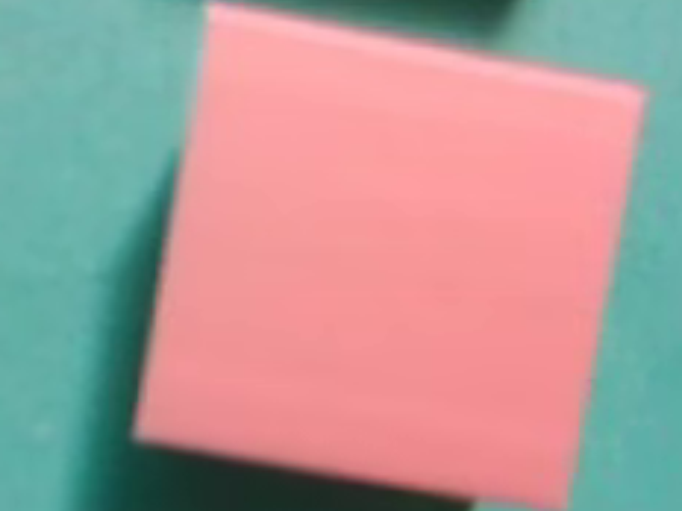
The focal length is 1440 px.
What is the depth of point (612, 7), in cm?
12.6
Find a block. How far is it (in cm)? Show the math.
Pixel: (386, 259)
Edges: (173, 220), (603, 298)
Size in the image = √((603 - 173)² + (298 - 220)²) = 437 px
Physical size ≈ 3.0 cm
Distance = focal length · physical size / size in the image = 1440 · 3.0 / 437 = 9.9 cm
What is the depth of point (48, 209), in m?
0.12
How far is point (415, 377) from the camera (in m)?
0.10
